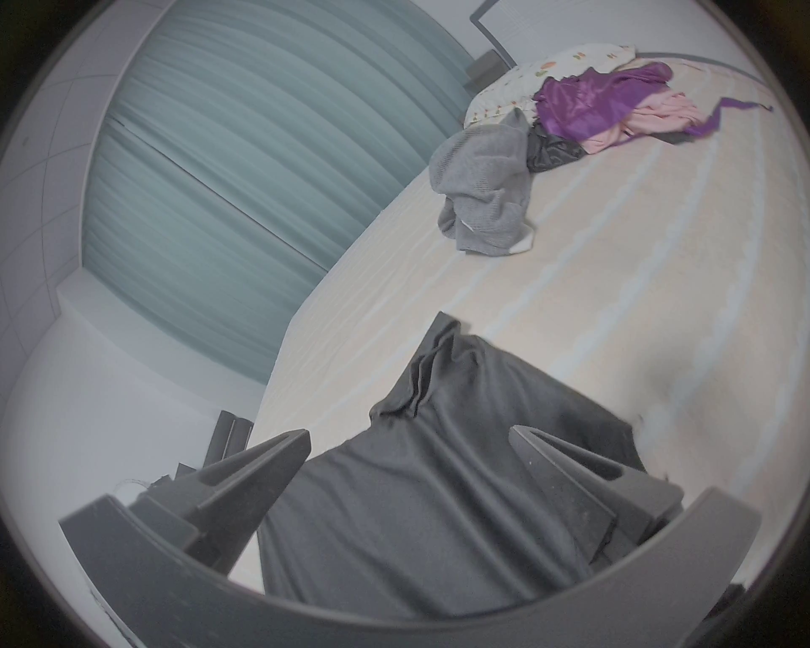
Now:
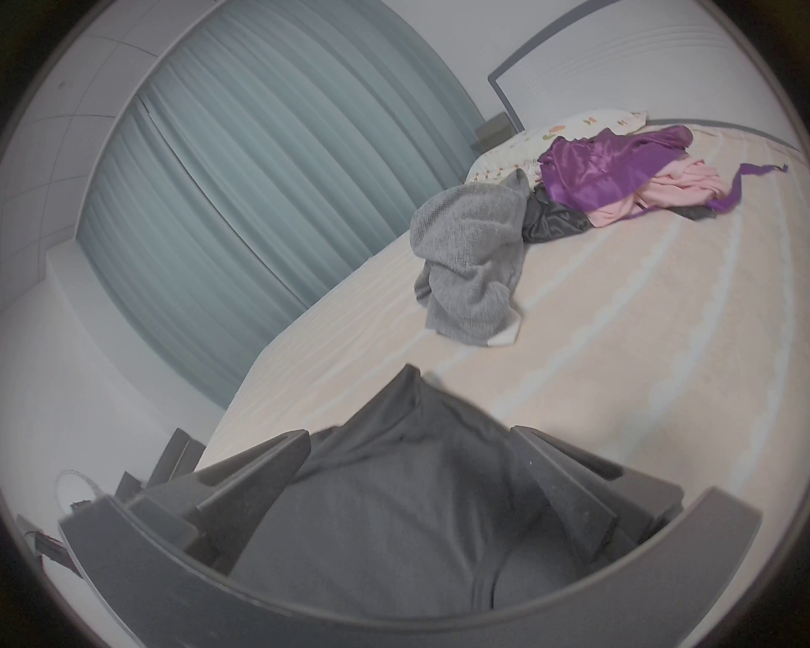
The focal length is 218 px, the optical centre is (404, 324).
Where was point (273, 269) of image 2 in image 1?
[288, 240]
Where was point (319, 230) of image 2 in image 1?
[326, 194]
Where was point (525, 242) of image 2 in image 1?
[530, 171]
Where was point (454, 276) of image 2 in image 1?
[476, 202]
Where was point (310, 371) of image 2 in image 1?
[352, 315]
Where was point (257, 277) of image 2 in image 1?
[273, 251]
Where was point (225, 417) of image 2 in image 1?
[272, 383]
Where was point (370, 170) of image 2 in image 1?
[366, 126]
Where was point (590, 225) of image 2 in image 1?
[584, 153]
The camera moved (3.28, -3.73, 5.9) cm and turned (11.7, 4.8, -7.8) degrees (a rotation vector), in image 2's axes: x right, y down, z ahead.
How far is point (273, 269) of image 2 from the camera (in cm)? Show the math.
Match in image 1: (288, 240)
Lens distortion: too large to triangulate
Estimated depth ≈ 129.2 cm
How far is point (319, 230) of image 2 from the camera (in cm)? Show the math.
Match in image 1: (326, 194)
Lens distortion: too large to triangulate
Estimated depth ≈ 123.5 cm
